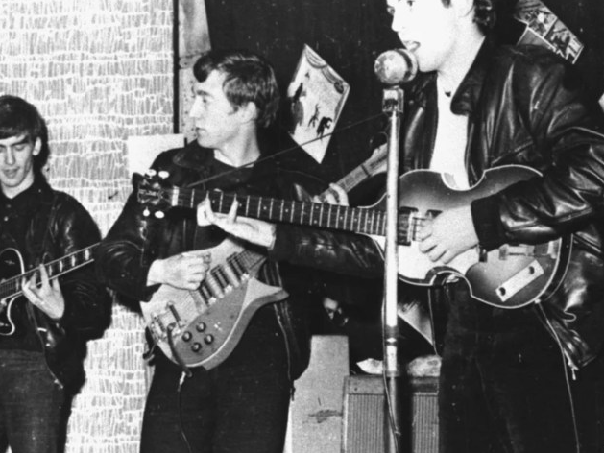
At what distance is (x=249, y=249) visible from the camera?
14.2 ft

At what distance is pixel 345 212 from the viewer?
3.98 metres

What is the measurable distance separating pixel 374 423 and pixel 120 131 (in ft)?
5.02

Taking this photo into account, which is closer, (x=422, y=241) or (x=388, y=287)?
(x=388, y=287)

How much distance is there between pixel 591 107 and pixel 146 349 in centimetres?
189

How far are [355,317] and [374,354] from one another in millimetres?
162

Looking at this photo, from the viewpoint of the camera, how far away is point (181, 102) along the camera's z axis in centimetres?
477

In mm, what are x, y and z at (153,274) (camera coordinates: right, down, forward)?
(-529, 172, 4404)

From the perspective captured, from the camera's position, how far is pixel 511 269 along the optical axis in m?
3.75

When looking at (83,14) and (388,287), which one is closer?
(388,287)

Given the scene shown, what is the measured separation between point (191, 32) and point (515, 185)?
65.5 inches

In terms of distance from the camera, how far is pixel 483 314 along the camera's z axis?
3688mm

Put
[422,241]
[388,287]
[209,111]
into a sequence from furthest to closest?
1. [209,111]
2. [422,241]
3. [388,287]

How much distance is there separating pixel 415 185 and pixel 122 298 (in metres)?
1.38

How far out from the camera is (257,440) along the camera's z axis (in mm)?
4214

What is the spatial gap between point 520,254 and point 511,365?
1.37 ft

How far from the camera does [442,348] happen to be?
4130 millimetres

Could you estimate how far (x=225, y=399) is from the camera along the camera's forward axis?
4242mm

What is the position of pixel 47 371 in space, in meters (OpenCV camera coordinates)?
(-0.95, 0.54, 4.65)

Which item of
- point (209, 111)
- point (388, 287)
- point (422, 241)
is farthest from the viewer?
point (209, 111)

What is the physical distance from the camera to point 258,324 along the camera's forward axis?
432 cm

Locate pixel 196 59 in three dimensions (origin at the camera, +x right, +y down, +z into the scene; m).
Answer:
(-0.41, -0.65, 4.80)
